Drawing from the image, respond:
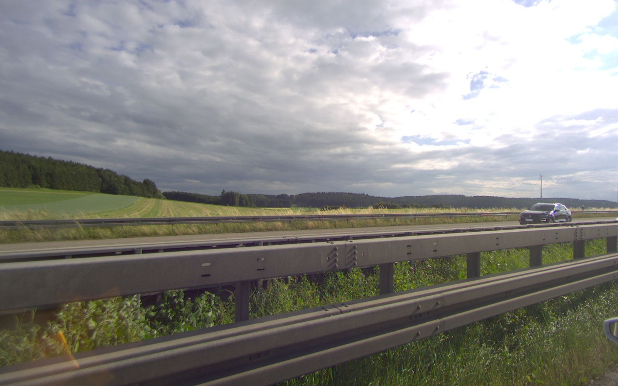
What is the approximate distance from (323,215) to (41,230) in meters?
12.7

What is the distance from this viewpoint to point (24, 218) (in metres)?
11.7

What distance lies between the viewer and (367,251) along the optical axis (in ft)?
32.0

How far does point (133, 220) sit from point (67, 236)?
2.28 metres

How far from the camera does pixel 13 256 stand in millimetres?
8217

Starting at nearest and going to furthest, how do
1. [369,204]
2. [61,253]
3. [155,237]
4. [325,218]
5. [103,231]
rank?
[61,253], [155,237], [103,231], [325,218], [369,204]

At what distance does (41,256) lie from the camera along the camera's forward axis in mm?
8292

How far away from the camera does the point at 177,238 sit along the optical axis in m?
11.9

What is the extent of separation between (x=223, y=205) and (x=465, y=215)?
19183 millimetres

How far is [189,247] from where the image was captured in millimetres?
10076

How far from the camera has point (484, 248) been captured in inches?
128

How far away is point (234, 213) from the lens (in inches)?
625

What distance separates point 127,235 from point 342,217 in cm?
1153

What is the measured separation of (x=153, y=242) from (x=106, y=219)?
383cm

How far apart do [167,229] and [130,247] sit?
432cm

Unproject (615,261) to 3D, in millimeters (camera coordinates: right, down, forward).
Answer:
(4577, 950, 4774)

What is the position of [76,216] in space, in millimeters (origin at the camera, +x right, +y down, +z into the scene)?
(-9362, 809, 12654)

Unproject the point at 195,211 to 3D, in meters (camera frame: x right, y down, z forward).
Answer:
(-5.88, 0.78, 16.09)

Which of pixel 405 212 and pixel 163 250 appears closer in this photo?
pixel 163 250

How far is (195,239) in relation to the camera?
37.9ft

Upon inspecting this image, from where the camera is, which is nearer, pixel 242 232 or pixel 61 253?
pixel 61 253

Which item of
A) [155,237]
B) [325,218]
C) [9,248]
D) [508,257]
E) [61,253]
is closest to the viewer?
[508,257]

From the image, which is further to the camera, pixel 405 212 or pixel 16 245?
pixel 405 212
